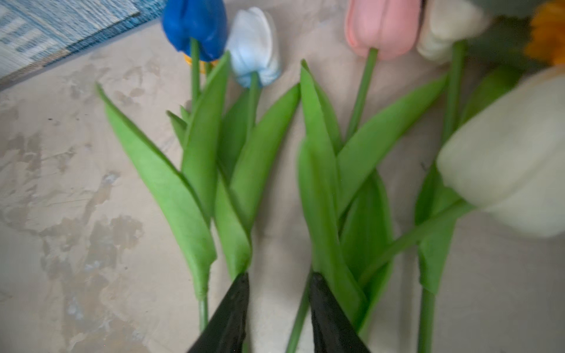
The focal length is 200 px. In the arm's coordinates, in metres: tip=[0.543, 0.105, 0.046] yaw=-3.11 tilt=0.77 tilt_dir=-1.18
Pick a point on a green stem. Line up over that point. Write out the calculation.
Green stem: at (301, 308)
Going straight down, the gripper lands at: (289, 276)
Gap right in the picture: about 0.006 m
Gap up in the picture: about -0.015 m
Picture right, in the arm's axes = (cos(yaw), sin(yaw)) = (cos(-3.11), sin(-3.11)) = (-1.000, -0.032)
Picture up, in the arm's axes = (-sin(yaw), cos(yaw)) = (0.032, -1.000)
Move = gap right * picture right + gap up * picture up = 0.006 * (-1.000, -0.032) + (-0.015) * (0.032, -1.000) = (-0.006, 0.015) m
Target = tip + move = (0.543, 0.105) + (-0.006, 0.015) = (0.537, 0.120) m
Length of the move = sqrt((-0.006)^2 + 0.015^2) = 0.016 m
Lined up already (within 0.02 m)? 0.016 < 0.02, so yes
